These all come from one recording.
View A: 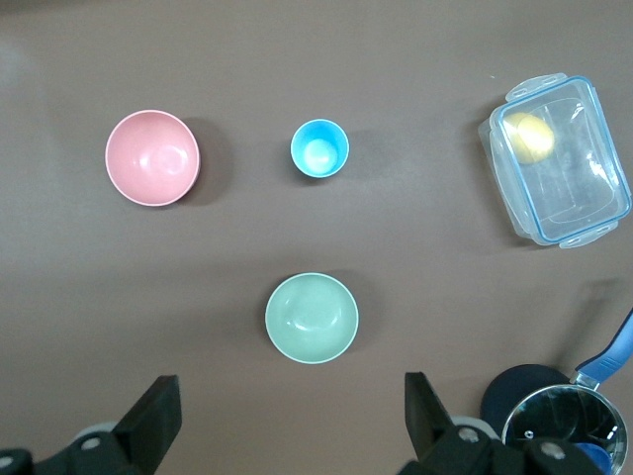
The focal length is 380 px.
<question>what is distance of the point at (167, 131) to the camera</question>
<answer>About 571 mm from the camera.</answer>
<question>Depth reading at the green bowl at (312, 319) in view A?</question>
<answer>Its depth is about 598 mm.</answer>
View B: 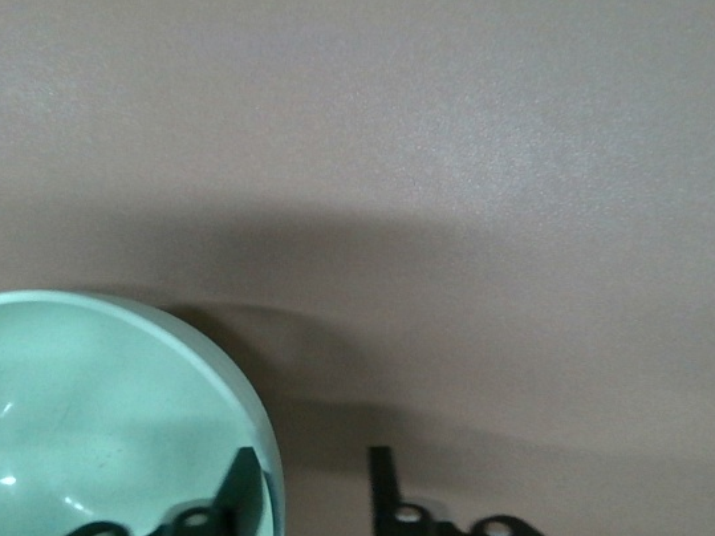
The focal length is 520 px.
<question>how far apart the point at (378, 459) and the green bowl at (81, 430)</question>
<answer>The distance is about 122 mm.</answer>
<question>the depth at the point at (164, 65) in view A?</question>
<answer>583 mm, roughly.</answer>
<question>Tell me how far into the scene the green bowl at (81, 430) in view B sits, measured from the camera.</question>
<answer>Looks like 194 mm.</answer>
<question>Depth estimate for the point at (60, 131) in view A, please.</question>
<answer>Roughly 595 mm.</answer>
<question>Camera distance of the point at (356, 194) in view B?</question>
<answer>Maybe 183 mm.</answer>
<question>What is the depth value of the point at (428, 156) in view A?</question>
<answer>583 mm from the camera.</answer>
